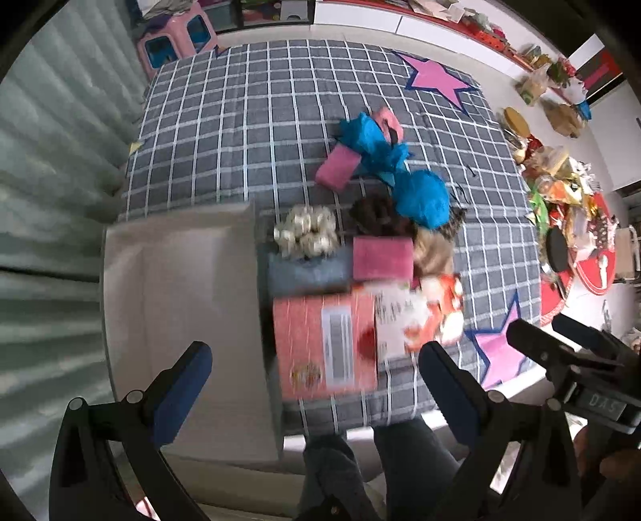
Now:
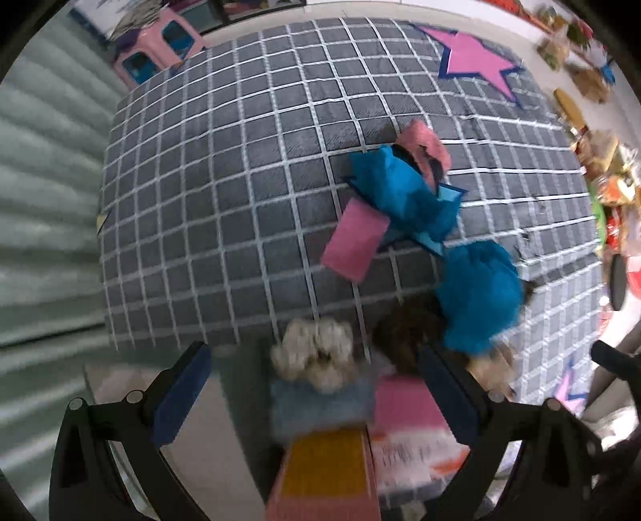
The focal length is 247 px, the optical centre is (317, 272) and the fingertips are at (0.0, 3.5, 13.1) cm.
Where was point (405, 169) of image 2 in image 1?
[373, 124]
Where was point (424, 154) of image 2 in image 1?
[386, 124]
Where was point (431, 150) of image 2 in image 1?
[390, 123]
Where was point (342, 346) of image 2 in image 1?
[329, 220]
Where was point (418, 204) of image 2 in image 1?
[380, 148]
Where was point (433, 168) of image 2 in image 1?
[391, 133]
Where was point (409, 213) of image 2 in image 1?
[374, 150]
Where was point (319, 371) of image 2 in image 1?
[312, 236]
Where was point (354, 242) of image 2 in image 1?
[337, 166]
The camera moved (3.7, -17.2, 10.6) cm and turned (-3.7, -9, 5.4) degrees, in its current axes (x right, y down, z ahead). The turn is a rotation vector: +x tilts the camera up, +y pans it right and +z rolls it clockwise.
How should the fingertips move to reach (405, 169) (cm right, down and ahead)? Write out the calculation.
Same point in image 1: (373, 124)
Lens distortion: too large to triangulate
Depth by eye ≈ 21.8 cm
Right of the camera ≈ 8.8 cm
Down from the camera ≈ -10.2 cm
From the fingertips = (right, down, depth) - fingertips = (8.8, -10.2, 21.8) - (0.0, 3.5, 13.1) = (8.8, -13.7, 8.7) cm
Would the fingertips close on that exact spot? no
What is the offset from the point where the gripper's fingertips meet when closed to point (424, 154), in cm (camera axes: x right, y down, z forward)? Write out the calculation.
Same point in image 1: (386, 124)
Lens distortion: too large to triangulate
Depth by eye ≈ 23.1 cm
Right of the camera ≈ 11.8 cm
Down from the camera ≈ -12.9 cm
From the fingertips = (right, down, depth) - fingertips = (11.8, -12.9, 23.1) - (0.0, 3.5, 13.1) = (11.8, -16.4, 10.0) cm
Would the fingertips close on that exact spot? no
